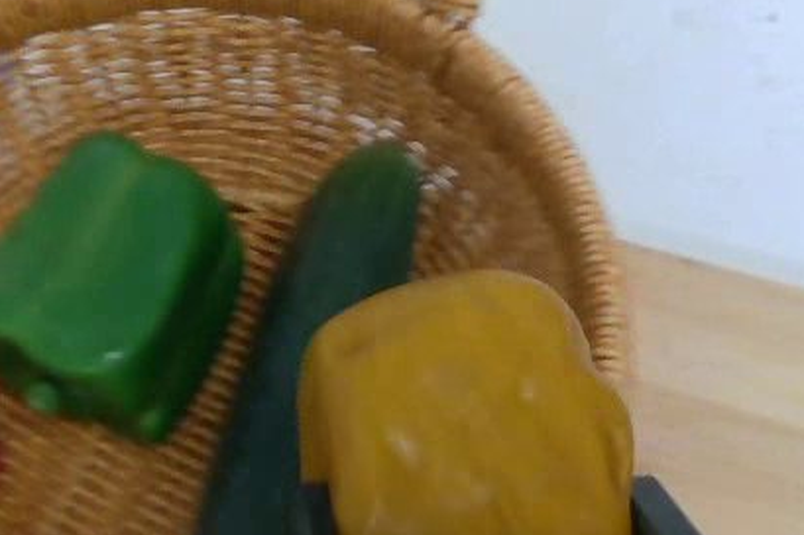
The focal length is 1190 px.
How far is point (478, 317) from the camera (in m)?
0.19
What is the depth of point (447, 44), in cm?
31.7
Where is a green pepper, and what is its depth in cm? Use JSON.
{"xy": [99, 301], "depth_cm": 31.3}
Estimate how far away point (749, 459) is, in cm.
35.0
